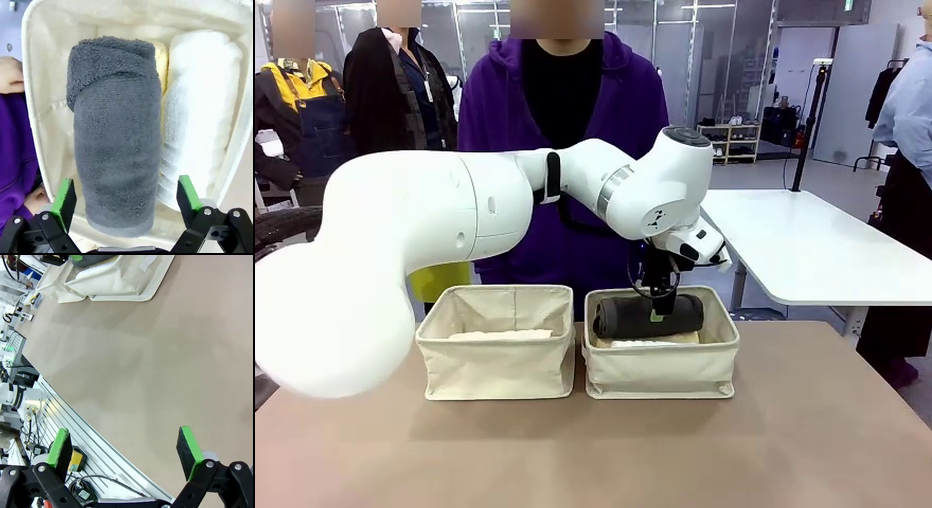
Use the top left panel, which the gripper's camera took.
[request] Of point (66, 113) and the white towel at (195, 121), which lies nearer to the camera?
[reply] the white towel at (195, 121)
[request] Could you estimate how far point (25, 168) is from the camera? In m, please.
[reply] about 0.436 meters
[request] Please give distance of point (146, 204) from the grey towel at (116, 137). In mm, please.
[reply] about 70 millimeters
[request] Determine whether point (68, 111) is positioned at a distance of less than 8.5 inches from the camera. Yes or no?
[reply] no
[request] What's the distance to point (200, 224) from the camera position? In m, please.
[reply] about 0.081 meters
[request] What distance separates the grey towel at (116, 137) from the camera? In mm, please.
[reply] about 135 millimeters
